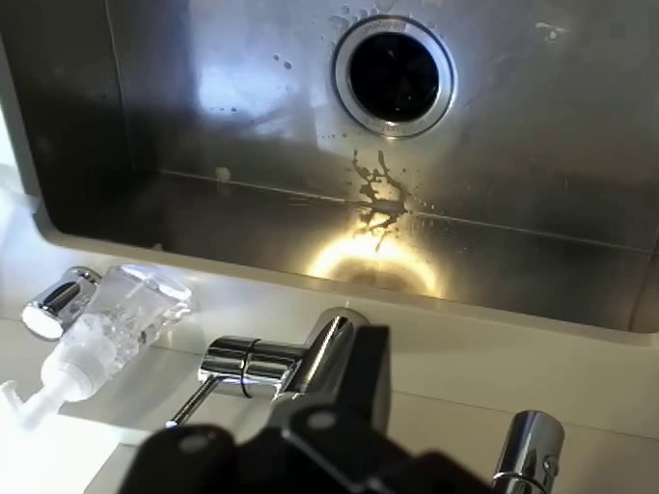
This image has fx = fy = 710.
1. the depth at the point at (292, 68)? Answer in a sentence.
The camera is separated from the point at (292, 68) by 71.1 centimetres.
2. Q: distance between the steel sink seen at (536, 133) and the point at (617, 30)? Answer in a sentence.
The steel sink seen at (536, 133) and the point at (617, 30) are 11.8 centimetres apart.
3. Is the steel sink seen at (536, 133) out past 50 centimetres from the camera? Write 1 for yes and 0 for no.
1
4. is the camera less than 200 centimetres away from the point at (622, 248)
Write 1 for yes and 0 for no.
1
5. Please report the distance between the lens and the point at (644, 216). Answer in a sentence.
From the lens, the point at (644, 216) is about 66.7 centimetres away.
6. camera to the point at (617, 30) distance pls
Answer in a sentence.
The distance between the camera and the point at (617, 30) comes out to 59.3 centimetres.
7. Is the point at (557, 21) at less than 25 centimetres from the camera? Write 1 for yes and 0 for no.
0
